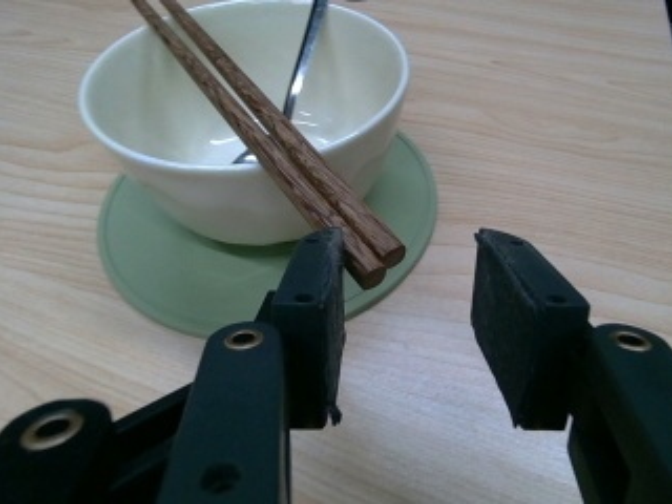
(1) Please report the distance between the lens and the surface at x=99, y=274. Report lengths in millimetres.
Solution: 207 millimetres
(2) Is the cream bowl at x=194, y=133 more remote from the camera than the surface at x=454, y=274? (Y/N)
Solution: Y
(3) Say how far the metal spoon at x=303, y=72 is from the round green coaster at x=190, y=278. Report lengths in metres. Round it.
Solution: 0.10 metres
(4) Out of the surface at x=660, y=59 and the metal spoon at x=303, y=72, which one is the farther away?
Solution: The surface at x=660, y=59
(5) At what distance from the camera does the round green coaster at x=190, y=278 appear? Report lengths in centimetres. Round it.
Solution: 20 centimetres
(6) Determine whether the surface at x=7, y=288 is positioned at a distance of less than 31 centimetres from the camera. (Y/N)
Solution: Y
